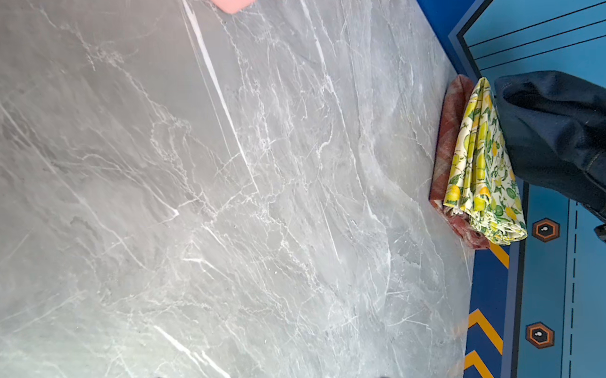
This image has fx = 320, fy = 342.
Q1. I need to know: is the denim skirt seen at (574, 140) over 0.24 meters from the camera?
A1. yep

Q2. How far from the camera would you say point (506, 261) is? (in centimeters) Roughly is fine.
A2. roughly 71 centimeters

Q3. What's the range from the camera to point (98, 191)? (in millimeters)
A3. roughly 161 millimeters

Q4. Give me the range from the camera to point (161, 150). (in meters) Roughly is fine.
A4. roughly 0.19 meters

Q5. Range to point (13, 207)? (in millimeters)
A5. roughly 133 millimeters

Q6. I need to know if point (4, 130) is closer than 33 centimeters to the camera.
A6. yep

